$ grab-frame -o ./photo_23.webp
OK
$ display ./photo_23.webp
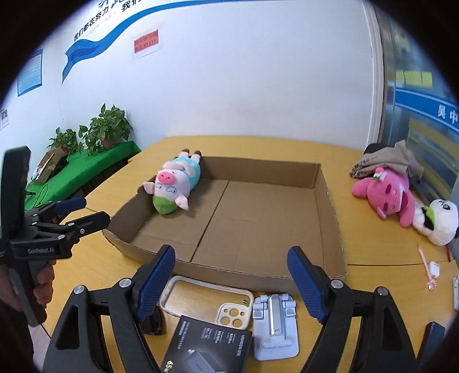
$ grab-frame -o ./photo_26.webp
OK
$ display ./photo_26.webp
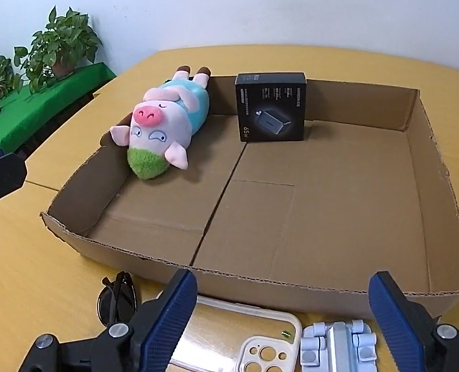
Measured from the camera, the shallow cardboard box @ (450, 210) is 19.5 cm away.
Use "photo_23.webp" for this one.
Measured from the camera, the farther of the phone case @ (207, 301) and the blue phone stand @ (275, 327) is the phone case.
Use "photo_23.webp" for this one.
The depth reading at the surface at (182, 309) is 22.1 cm.
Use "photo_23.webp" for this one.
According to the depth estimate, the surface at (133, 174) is 63.0 cm from the camera.
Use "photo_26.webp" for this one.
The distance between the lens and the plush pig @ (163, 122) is 36.9 cm.
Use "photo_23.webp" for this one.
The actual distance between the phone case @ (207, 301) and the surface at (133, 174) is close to 58.9 cm.
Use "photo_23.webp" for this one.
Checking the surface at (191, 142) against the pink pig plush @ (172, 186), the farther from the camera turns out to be the surface at (191, 142).
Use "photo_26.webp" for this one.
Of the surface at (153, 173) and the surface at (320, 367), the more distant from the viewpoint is the surface at (153, 173).
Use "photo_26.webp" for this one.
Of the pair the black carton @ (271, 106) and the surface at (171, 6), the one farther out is the surface at (171, 6).
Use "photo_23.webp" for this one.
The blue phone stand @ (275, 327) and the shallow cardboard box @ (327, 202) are 25.4 cm apart.
